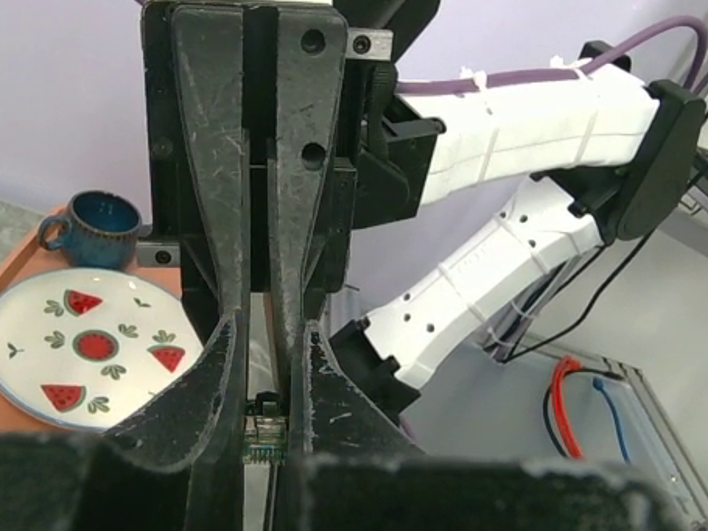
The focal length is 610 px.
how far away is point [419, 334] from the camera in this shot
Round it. That's 50 centimetres.
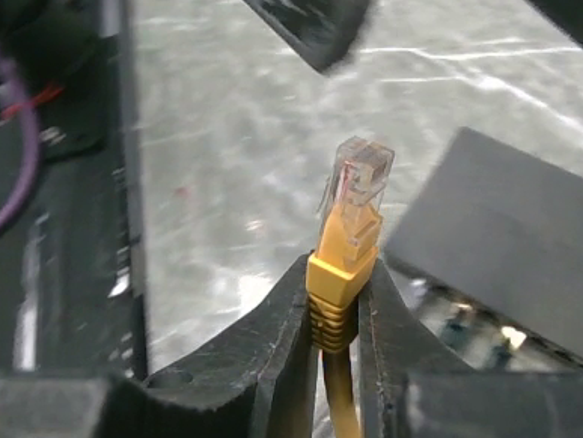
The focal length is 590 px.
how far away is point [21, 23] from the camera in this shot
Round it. That's 44 centimetres.
